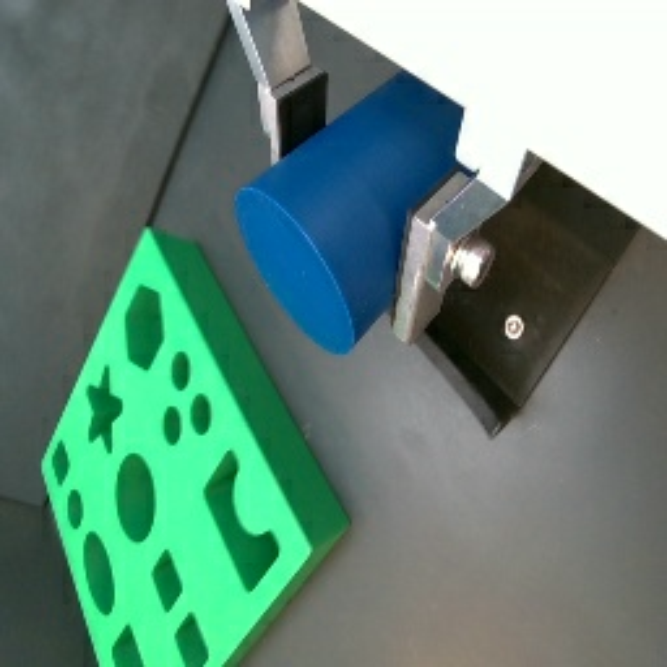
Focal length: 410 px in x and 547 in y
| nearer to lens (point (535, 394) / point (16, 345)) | Point (535, 394). |
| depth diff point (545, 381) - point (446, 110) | 0.075 m. |
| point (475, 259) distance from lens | 0.106 m. |
